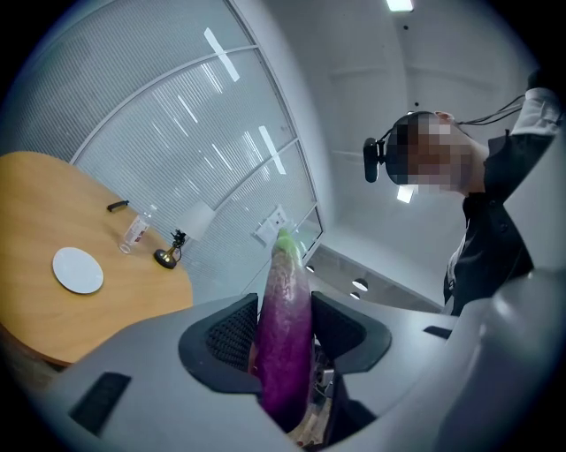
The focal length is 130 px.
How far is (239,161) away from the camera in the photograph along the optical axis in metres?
1.13

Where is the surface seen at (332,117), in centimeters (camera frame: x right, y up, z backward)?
(76.7, 167.4, -162.3)

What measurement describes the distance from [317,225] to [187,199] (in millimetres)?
2191

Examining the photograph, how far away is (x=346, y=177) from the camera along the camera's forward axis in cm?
222.8

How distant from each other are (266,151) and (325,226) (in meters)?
1.86

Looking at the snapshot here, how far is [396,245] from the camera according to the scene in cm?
200.6

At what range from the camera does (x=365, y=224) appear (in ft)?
8.40

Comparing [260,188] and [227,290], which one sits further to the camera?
[227,290]

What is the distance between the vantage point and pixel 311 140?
1.62m

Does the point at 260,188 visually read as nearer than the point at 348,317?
No

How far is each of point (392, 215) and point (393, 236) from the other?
456mm

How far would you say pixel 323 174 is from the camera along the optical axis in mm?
2031

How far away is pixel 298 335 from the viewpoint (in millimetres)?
83

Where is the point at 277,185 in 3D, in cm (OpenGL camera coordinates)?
(-6.1, 49.2, -152.7)

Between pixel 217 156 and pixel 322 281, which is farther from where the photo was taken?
pixel 322 281

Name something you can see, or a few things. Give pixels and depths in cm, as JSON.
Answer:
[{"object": "purple eggplant", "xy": [285, 331], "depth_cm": 8.3}]

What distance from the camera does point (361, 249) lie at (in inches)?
88.89

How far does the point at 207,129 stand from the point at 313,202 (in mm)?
1767
